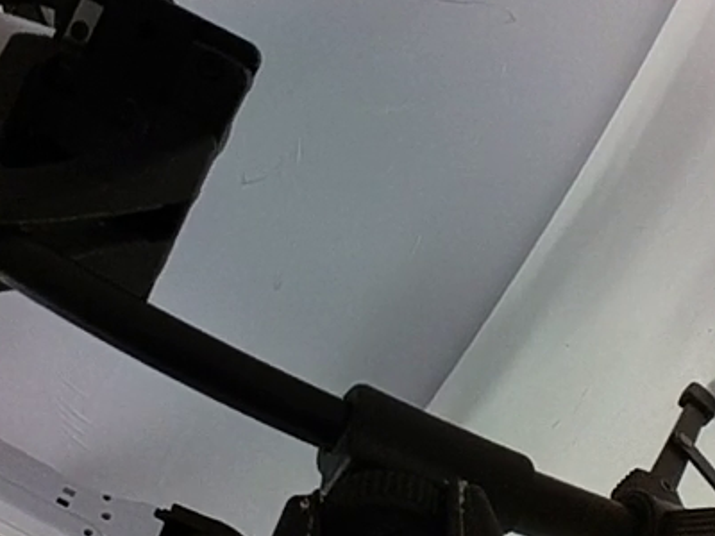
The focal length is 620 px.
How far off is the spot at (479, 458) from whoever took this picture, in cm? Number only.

11.2

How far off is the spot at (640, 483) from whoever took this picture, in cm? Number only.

13.7

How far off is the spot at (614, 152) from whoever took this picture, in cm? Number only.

42.8

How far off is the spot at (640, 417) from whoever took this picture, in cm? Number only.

26.7

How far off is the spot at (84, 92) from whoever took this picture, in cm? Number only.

15.2

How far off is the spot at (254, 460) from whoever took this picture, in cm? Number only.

57.8

